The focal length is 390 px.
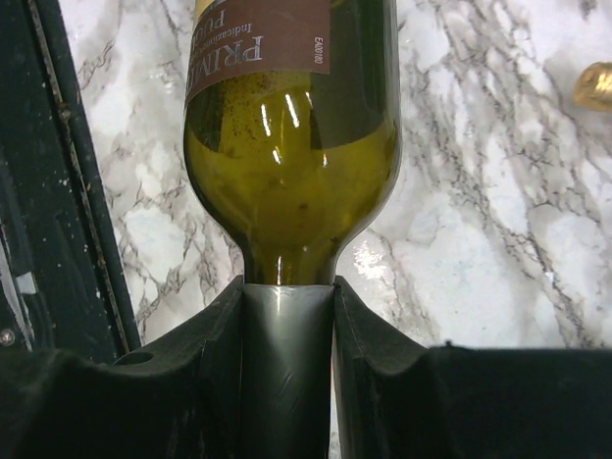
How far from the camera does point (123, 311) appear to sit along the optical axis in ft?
0.956

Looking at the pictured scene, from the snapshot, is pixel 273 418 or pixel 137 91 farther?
pixel 137 91

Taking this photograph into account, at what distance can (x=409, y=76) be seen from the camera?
0.282 m

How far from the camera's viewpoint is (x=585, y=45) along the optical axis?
0.915ft

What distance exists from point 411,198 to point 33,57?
0.302 meters

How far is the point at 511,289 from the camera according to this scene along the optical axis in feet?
0.930

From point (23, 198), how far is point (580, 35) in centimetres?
43.2

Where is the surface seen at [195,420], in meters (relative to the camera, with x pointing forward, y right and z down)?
(0.074, -0.021, 0.037)

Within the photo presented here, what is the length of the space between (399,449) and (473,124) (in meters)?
0.276

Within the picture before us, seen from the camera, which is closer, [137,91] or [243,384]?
[243,384]

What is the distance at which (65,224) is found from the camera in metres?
0.291

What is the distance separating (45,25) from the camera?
289mm

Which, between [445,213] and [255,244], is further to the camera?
[445,213]

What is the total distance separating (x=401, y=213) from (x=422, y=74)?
10.3 centimetres

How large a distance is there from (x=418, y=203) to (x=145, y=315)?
0.725ft

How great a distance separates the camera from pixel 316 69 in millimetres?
103

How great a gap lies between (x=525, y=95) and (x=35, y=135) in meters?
0.367

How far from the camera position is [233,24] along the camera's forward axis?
0.107m

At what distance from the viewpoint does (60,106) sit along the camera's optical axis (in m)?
0.290

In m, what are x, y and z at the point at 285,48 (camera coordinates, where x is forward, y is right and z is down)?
(0.102, -0.005, -0.048)

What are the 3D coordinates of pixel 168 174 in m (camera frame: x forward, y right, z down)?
(0.287, -0.103, -0.041)
